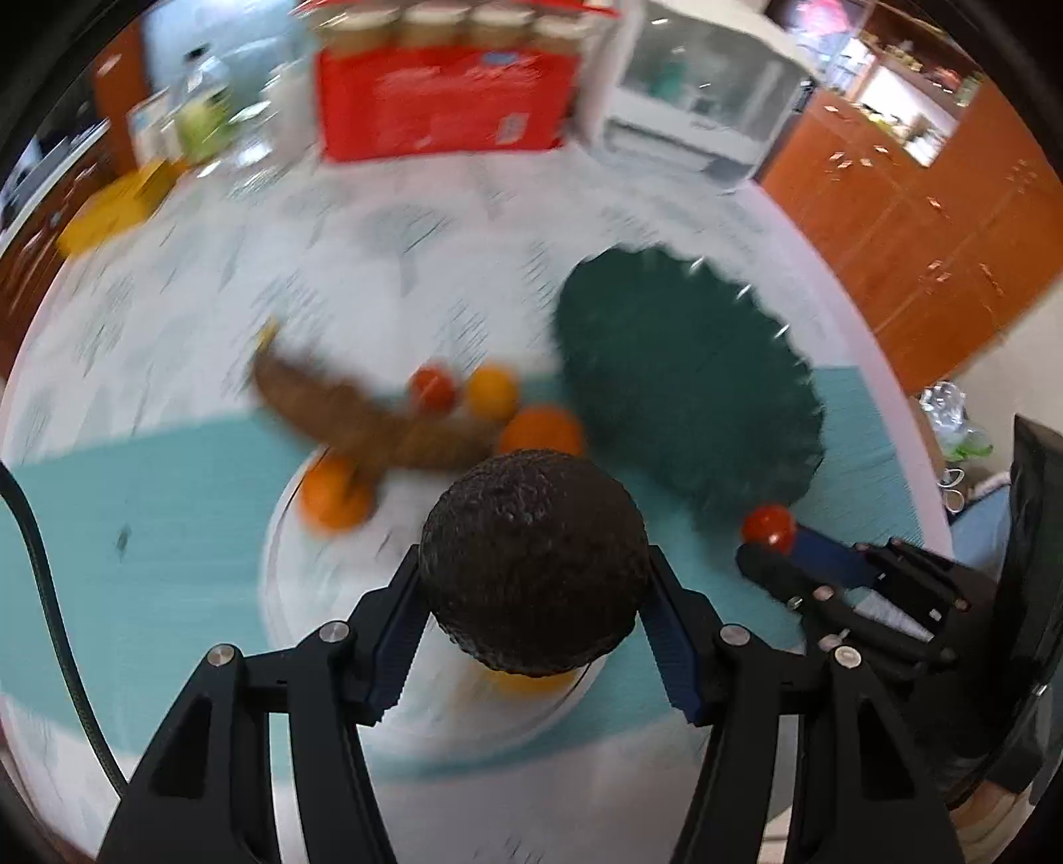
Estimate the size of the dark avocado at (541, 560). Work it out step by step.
True span ≈ 5.5 cm
Endpoints: (425, 592), (645, 533)
Span in pixels = √((645 - 425)² + (592 - 533)²) = 228 px
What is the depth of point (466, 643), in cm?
9.1
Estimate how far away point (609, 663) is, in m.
0.208
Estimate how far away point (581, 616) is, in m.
0.084
